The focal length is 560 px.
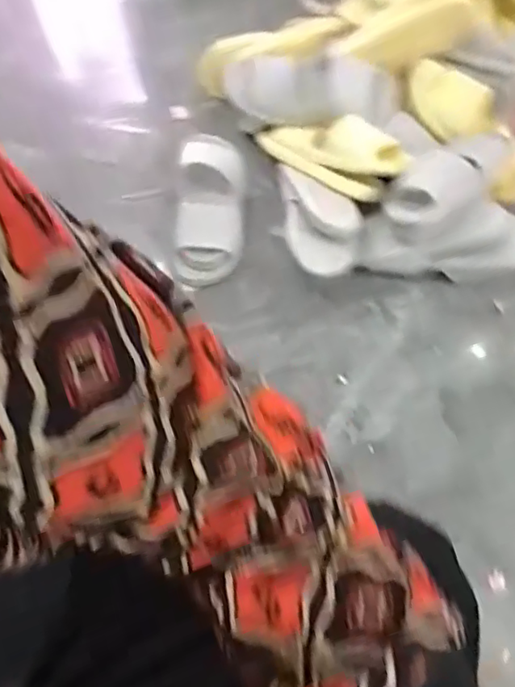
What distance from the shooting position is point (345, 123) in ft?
3.08

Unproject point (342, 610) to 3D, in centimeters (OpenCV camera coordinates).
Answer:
(3.7, 11.3, 22.8)

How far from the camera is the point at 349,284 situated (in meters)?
0.89

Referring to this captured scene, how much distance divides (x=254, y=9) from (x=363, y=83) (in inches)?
16.84

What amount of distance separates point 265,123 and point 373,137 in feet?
0.70

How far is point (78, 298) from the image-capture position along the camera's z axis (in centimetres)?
16.6

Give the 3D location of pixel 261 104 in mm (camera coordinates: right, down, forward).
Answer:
(15, -422, 1030)

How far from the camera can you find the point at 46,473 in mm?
175

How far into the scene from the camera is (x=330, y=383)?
81.9cm

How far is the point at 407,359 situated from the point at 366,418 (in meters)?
0.12

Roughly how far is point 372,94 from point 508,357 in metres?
0.49

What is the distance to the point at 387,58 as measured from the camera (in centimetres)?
98.8

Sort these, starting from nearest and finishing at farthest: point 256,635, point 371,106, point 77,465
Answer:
point 77,465 < point 256,635 < point 371,106

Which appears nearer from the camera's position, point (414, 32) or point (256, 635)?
point (256, 635)

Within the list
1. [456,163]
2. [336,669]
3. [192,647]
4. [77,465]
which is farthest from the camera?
[456,163]

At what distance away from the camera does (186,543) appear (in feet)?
0.83

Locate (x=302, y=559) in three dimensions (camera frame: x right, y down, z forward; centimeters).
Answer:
(2.1, 9.5, 24.0)

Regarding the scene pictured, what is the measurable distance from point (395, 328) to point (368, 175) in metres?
0.25

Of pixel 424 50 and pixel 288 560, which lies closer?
pixel 288 560

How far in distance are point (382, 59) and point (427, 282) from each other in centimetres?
41.2

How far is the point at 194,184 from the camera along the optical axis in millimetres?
947

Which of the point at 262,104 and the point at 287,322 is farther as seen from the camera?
the point at 262,104

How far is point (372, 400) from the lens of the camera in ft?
2.65
